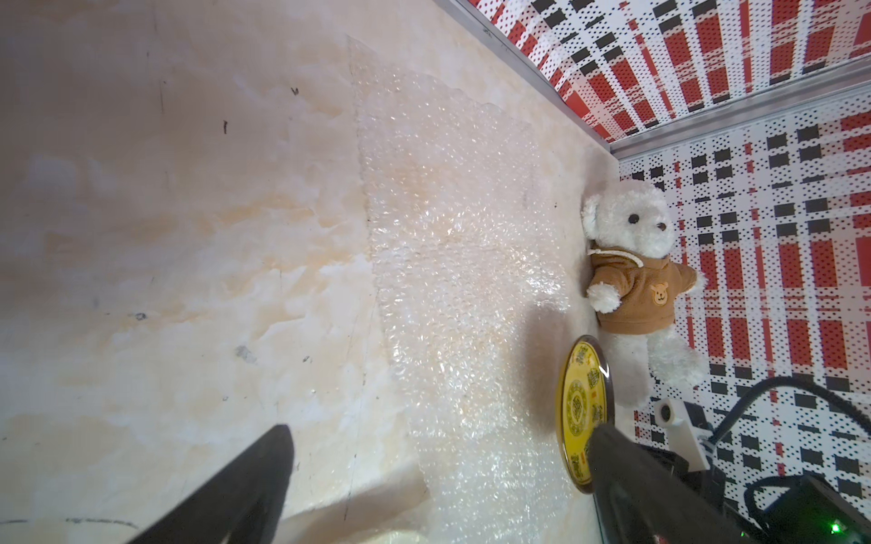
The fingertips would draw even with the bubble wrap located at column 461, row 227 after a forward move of 8.3 in.
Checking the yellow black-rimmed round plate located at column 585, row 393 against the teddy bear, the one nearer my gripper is the yellow black-rimmed round plate.
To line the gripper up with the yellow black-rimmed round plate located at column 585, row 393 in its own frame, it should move 6.5 in right and 7.4 in down.
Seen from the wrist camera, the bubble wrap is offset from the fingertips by 0.8 in right.
